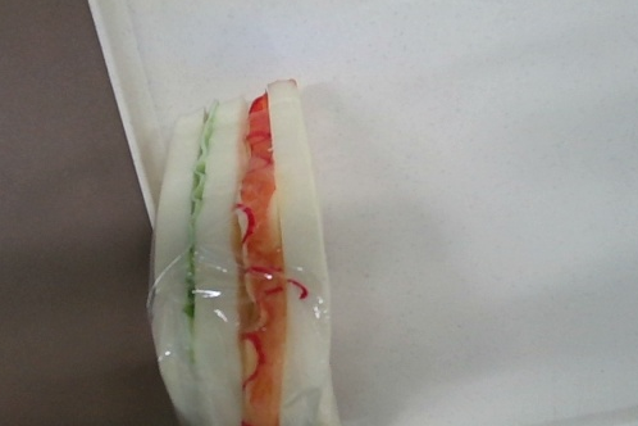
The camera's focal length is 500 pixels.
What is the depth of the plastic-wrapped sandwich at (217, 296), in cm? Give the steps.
Actual size ≈ 4.8 cm
Edge pixels: (151, 305), (326, 282)
Size in pixels = √((326 − 151)² + (305 − 282)²) = 177 px
Depth = focal length × actual size / size in pixels = 500 × 4.8 / 177 = 13.6 cm
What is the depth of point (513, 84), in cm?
19.6
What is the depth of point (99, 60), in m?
0.198
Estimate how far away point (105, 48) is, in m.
0.188
